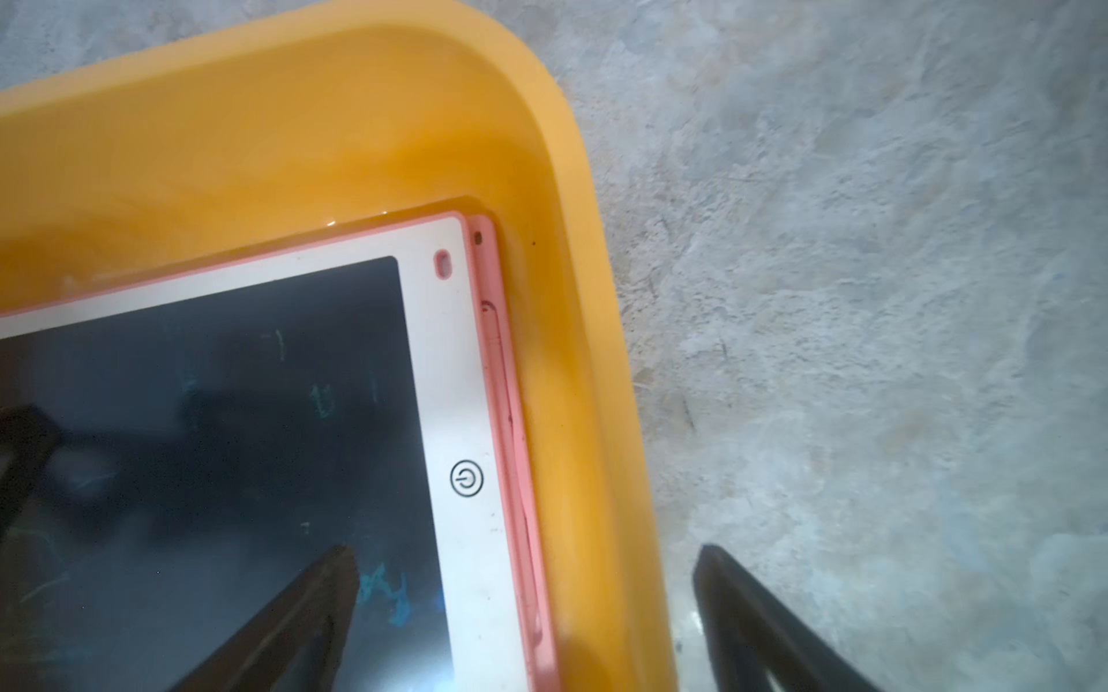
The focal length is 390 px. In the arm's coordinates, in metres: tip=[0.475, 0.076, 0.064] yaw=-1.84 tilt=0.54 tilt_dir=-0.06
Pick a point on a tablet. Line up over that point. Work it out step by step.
Tablet: at (282, 399)
Where the gripper would land: (552, 498)
Offset right in the image ≈ -0.096 m
Offset up in the image ≈ 0.035 m
Image right, in the arm's axes = (cos(yaw), sin(yaw)) = (cos(-1.84), sin(-1.84)) = (-0.266, -0.964)
Image up, in the arm's axes = (-sin(yaw), cos(yaw)) = (0.964, -0.266)
Move = offset right × image right + offset up × image up = -0.096 × (-0.266, -0.964) + 0.035 × (0.964, -0.266) = (0.059, 0.083) m
New position = tip + move = (0.475, 0.076) + (0.059, 0.083) = (0.534, 0.159) m
Length of the move = √(0.059² + 0.083²) = 0.102 m
Already lined up (within 0.02 m)? 0.102 ≥ 0.02, so no
